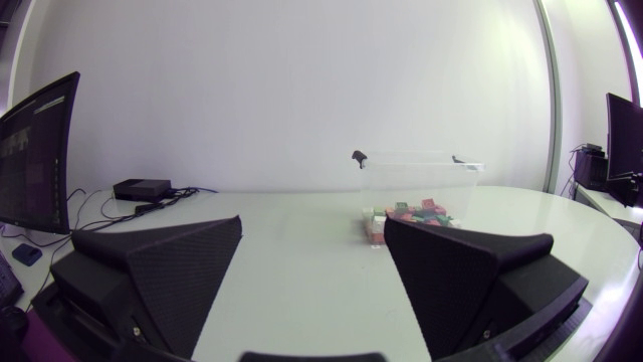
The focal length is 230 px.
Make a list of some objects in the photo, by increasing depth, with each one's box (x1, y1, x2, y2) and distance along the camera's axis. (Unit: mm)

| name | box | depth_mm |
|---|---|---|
| clear plastic box | [353, 151, 484, 244] | 405 |
| black rectangular box | [114, 179, 171, 203] | 647 |

